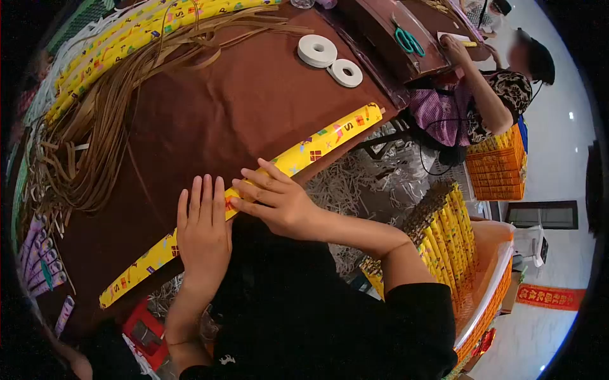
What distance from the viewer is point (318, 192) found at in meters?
1.12

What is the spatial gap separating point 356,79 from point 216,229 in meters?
0.38

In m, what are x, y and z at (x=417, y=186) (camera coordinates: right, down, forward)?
(0.923, -0.031, 1.401)

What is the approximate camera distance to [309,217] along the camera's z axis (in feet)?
0.87

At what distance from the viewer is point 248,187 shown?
261mm

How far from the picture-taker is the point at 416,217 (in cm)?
75.3

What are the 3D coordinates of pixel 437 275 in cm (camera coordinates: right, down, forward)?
(56.1, 35.7, 62.0)

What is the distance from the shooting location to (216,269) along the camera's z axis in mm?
233

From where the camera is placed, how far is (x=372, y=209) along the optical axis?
1.22 meters

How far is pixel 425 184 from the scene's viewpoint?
1.42 metres

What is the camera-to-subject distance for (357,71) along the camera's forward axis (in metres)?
0.35

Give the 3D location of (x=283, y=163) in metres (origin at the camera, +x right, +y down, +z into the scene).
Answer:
(-0.031, -0.041, 0.288)

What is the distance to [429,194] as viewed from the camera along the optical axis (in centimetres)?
82.1

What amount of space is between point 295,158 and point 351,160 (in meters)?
0.96

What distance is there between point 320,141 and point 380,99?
199 millimetres
